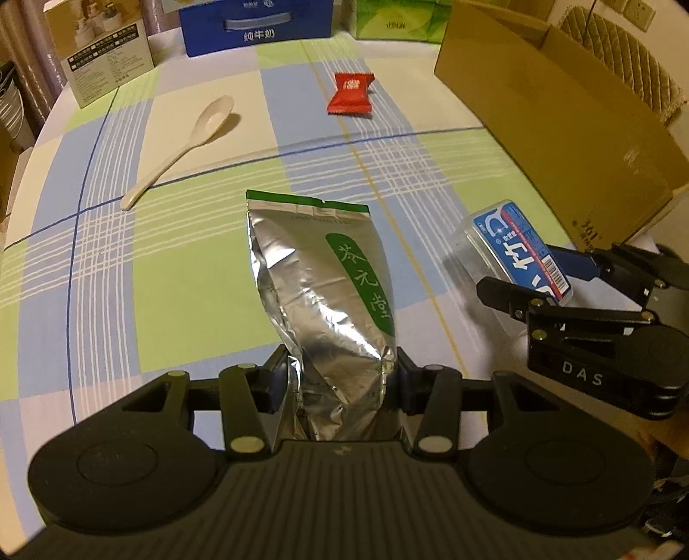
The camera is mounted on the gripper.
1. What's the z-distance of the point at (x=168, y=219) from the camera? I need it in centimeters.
24
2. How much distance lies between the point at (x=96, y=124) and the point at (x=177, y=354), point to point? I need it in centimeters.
34
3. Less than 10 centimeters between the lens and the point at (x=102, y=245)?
nope
